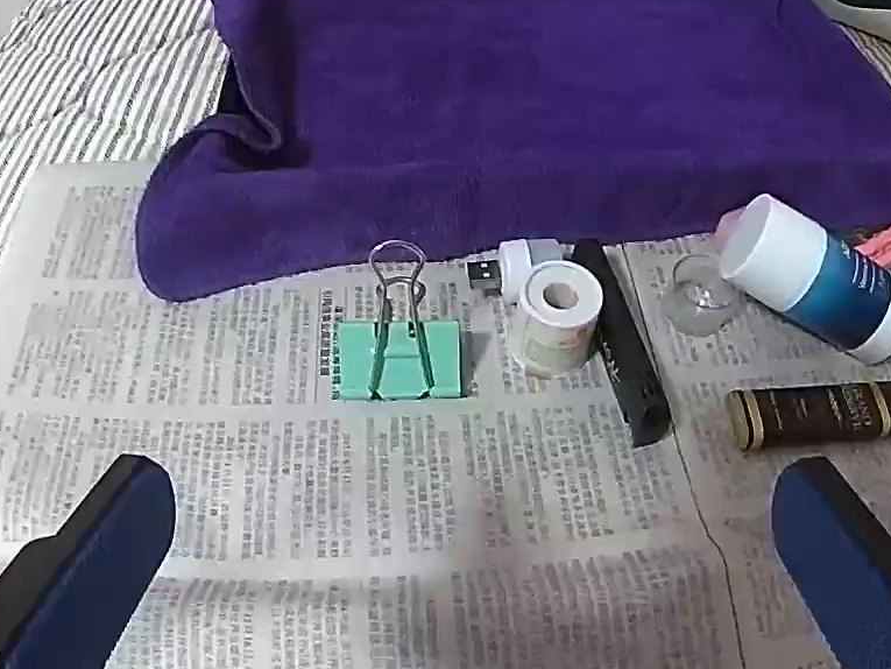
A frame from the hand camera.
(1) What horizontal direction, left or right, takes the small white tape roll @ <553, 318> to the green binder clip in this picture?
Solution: left
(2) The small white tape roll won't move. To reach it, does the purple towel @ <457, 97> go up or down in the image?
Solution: down
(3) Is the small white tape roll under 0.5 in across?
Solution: no
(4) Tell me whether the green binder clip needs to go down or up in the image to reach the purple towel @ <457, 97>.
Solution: up
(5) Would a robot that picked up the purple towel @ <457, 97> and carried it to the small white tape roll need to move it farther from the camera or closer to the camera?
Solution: closer
